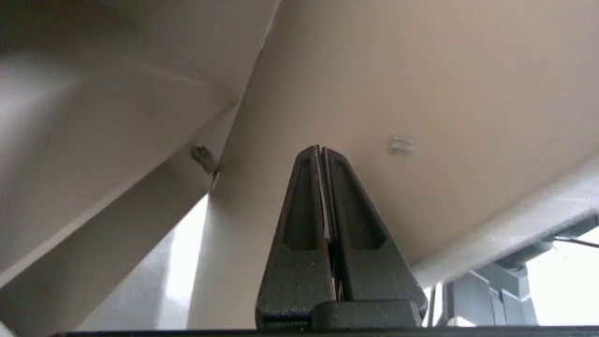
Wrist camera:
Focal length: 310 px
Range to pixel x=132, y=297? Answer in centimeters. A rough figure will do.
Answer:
64 centimeters
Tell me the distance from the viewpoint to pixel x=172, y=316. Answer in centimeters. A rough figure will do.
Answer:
66 centimeters
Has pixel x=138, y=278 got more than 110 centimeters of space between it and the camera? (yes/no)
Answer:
no
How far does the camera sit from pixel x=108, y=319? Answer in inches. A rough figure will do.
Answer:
24 inches
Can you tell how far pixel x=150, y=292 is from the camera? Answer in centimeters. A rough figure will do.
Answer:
66 centimeters
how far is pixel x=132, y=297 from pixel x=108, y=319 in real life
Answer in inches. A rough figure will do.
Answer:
2 inches
